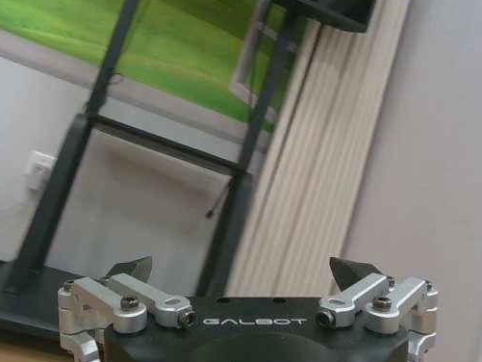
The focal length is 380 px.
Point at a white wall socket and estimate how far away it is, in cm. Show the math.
Position in the image: (38, 168)
Edges: (31, 189), (43, 154)
Apparent size = √((43 - 31)² + (189 - 154)²) = 37 px
Real size ≈ 12.0 cm
Distance = focal length · real size / apparent size = 380 · 12.0 / 37 = 123.2 cm
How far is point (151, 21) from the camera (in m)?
1.326
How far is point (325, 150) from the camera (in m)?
1.340
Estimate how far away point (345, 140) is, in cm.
135.6
